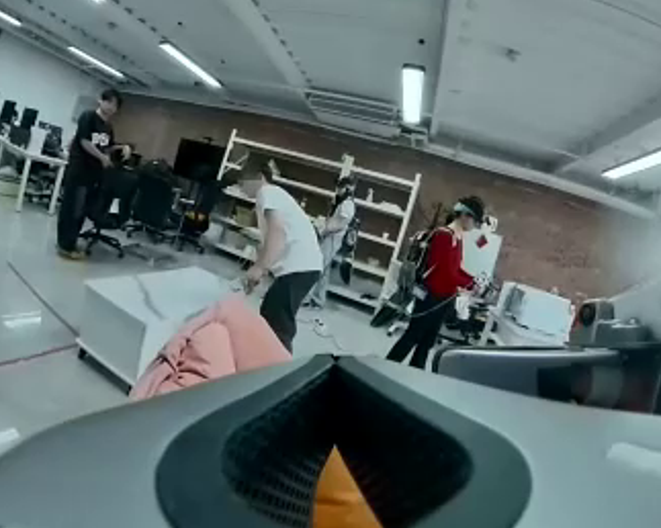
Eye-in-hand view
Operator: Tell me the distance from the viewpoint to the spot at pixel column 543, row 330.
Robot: Its depth is about 6.2 ft.
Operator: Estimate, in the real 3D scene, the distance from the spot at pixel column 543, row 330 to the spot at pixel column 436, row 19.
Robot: The distance is about 8.3 ft.
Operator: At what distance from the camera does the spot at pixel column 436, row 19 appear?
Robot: Maybe 6.4 ft.
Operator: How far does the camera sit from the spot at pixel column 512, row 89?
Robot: It's roughly 8.3 ft from the lens.
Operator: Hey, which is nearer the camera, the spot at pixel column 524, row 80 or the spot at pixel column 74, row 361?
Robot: It's the spot at pixel column 74, row 361.
